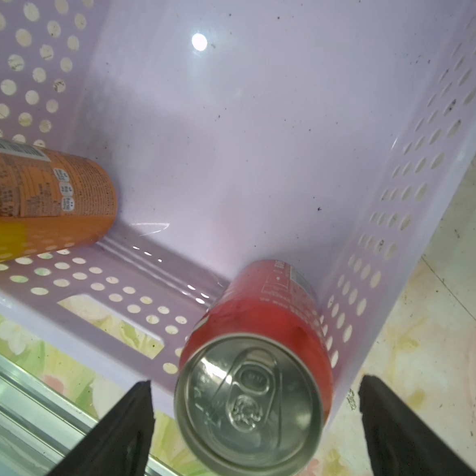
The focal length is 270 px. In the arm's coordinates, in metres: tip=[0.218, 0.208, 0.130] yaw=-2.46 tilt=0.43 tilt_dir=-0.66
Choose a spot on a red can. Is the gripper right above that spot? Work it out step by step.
Red can: at (254, 390)
Going straight down, the gripper lands at: (257, 388)
Offset right in the image ~ -0.001 m
Offset up in the image ~ -0.001 m
Image right, in the arm's axes = (cos(yaw), sin(yaw)) = (cos(-2.46), sin(-2.46)) = (-0.777, -0.630)
Image up, in the arm's axes = (-sin(yaw), cos(yaw)) = (0.630, -0.777)
Move = offset right * image right + offset up * image up = -0.001 * (-0.777, -0.630) + (-0.001) * (0.630, -0.777) = (0.000, 0.001) m
Goal = tip + move = (0.218, 0.208) + (0.000, 0.001) = (0.218, 0.209) m
Distance to move = sqrt(0.000**2 + 0.001**2) = 0.001 m
Lined up (within 0.02 m)? 0.001 < 0.02, so yes
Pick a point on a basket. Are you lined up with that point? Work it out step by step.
Basket: at (292, 143)
Going straight down, the gripper lands at: (257, 388)
Offset right in the image ~ 0.013 m
Offset up in the image ~ 0.112 m
Image right, in the arm's axes = (cos(yaw), sin(yaw)) = (cos(-2.46), sin(-2.46)) = (-0.777, -0.630)
Image up, in the arm's axes = (-sin(yaw), cos(yaw)) = (0.630, -0.777)
Move = offset right * image right + offset up * image up = 0.013 * (-0.777, -0.630) + 0.112 * (0.630, -0.777) = (0.060, -0.095) m
Goal = tip + move = (0.218, 0.208) + (0.060, -0.095) = (0.278, 0.113) m
Distance to move = sqrt(0.060**2 + (-0.095)**2) = 0.112 m
Lined up (within 0.02 m)? 0.112 >= 0.02, so no
